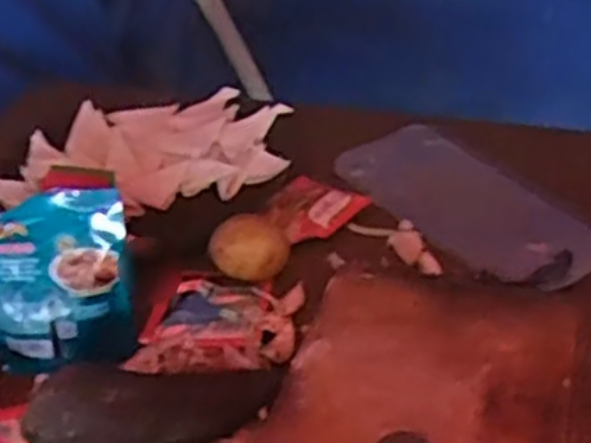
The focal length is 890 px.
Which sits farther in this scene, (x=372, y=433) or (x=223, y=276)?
(x=223, y=276)

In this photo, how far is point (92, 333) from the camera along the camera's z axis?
0.56 metres

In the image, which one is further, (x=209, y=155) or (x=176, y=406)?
(x=209, y=155)

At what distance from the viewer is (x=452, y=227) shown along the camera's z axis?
67.0 centimetres

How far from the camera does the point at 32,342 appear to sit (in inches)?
22.09

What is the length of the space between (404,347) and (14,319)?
242 mm

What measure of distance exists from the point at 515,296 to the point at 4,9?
0.88 metres

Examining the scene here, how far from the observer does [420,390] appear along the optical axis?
527mm

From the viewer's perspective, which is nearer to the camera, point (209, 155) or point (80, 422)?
point (80, 422)

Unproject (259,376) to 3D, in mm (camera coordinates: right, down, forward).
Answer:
(-21, 92, 530)

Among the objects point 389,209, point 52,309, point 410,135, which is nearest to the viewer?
point 52,309

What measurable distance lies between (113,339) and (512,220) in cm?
30.5

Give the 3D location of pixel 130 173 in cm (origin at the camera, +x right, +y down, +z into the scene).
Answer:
(-13.3, -3.9, 73.0)

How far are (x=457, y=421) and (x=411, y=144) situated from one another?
0.33 m

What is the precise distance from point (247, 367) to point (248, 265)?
0.09 metres

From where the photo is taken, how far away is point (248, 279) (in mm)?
629

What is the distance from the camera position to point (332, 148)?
792 mm

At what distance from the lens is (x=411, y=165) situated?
2.451 feet

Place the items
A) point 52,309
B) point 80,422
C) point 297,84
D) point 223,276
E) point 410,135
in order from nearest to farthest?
1. point 80,422
2. point 52,309
3. point 223,276
4. point 410,135
5. point 297,84

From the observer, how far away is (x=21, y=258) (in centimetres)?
54.7

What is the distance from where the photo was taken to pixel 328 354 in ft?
1.82

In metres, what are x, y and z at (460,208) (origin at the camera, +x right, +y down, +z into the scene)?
(0.130, -0.010, 0.691)

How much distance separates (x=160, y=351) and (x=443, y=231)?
0.23 meters
